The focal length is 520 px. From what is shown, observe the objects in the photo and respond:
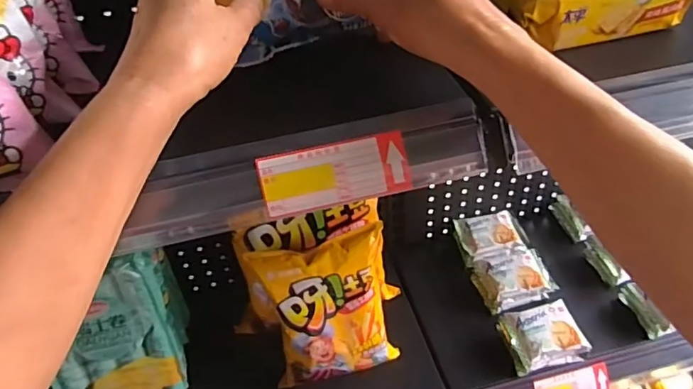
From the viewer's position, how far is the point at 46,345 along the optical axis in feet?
0.82

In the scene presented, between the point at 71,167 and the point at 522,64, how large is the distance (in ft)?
0.78

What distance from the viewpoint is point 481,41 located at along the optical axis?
297 mm

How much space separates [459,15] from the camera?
0.989 feet

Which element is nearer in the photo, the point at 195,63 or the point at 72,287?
the point at 72,287

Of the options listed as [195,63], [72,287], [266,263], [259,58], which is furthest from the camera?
[266,263]

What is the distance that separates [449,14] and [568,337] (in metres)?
0.46

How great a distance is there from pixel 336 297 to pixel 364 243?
6.6cm

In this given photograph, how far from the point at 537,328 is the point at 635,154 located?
41.5cm

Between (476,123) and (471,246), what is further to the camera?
(471,246)

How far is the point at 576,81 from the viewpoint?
0.27 m

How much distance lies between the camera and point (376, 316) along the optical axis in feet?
1.94

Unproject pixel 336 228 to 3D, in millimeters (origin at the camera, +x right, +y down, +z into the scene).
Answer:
(-12, 40, 609)

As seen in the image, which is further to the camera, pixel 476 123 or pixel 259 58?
pixel 259 58

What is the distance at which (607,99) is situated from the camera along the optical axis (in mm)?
265

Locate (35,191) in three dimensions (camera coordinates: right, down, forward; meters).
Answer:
(-0.147, -0.002, 0.247)

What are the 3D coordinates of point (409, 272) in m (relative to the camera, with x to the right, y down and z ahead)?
(0.091, 0.113, 0.758)

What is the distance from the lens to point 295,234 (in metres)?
0.60

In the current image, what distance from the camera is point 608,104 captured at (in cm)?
26.5

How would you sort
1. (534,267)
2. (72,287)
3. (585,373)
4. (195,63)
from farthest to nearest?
(534,267), (585,373), (195,63), (72,287)

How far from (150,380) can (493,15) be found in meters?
0.54

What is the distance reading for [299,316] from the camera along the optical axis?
562 millimetres

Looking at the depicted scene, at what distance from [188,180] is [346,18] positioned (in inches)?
7.08
